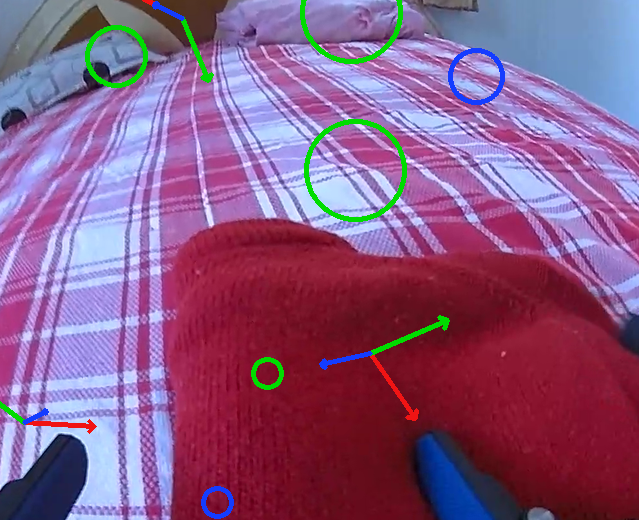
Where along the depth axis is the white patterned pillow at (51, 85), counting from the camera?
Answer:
roughly 82.8 cm
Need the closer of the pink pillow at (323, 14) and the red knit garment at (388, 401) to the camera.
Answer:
the red knit garment
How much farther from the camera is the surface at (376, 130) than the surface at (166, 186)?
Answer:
roughly 6.4 cm
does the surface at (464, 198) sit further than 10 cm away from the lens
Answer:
yes
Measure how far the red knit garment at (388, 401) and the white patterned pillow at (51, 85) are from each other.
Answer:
roughly 115.8 cm
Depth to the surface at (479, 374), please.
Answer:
roughly 11.4 cm
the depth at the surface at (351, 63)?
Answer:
roughly 67.1 cm
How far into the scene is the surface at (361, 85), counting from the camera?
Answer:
roughly 51.3 cm
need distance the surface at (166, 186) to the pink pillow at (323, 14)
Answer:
roughly 87.9 cm
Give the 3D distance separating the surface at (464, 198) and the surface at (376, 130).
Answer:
roughly 14.2 cm
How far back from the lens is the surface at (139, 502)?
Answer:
roughly 11.1 cm
